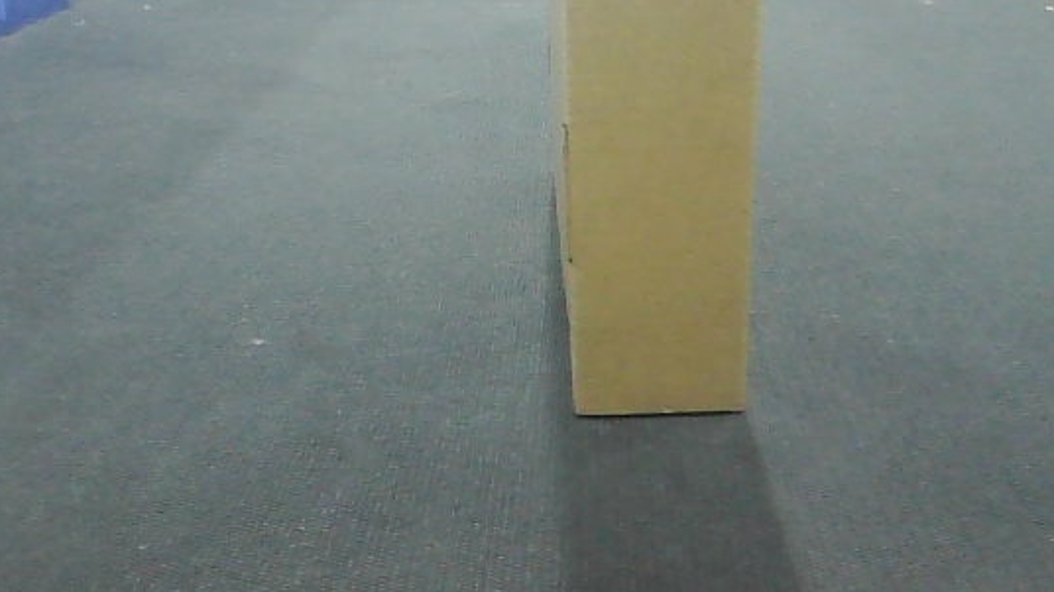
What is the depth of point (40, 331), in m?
0.381
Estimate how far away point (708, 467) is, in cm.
29.3
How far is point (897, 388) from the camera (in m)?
0.330
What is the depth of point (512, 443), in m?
0.306
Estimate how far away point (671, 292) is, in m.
0.291
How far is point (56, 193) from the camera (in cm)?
52.2
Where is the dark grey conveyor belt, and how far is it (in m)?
(248, 319), 0.389 m
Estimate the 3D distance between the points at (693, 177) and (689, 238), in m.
0.019
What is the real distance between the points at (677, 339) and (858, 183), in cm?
24.6
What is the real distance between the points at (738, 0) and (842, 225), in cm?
22.4
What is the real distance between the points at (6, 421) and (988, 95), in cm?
58.7
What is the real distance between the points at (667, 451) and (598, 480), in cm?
2.6
